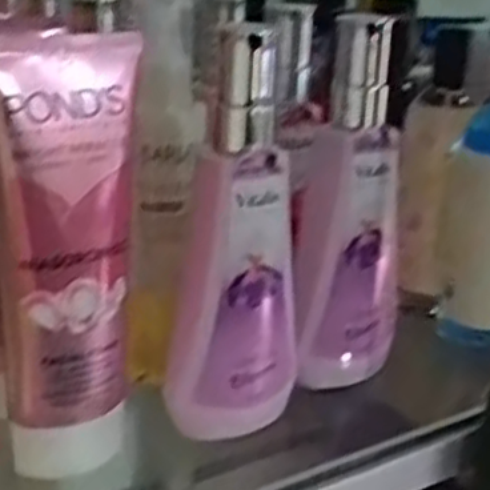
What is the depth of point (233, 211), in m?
0.322
